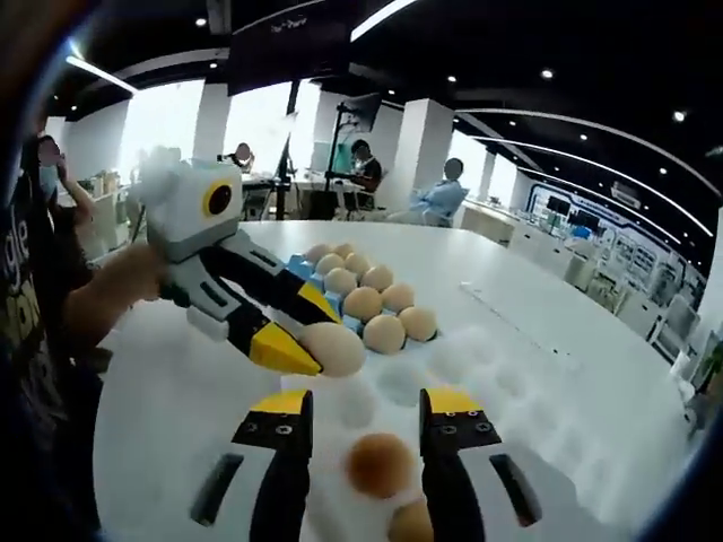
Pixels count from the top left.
* **the white tray at (x=505, y=364) vs the brown egg at (x=380, y=464) closest:** the brown egg
* **the spot at pixel (x=316, y=108) distance to camera:** 370.6 centimetres
* **farther item, the spot at pixel (x=469, y=154) vs the spot at pixel (x=408, y=197):** the spot at pixel (x=469, y=154)
* **the spot at pixel (x=399, y=175) camera range:** 428.6 centimetres
* **farthest of the spot at pixel (x=472, y=288) and the spot at pixel (x=260, y=265):** the spot at pixel (x=472, y=288)
* **the spot at pixel (x=399, y=427) depth (from camera):** 14.3 centimetres
* **the white tray at (x=505, y=364) ↔ the brown egg at (x=380, y=464) distance:** 18.4 centimetres
* **the spot at pixel (x=399, y=175) / the spot at pixel (x=316, y=108) distance:** 215.0 centimetres
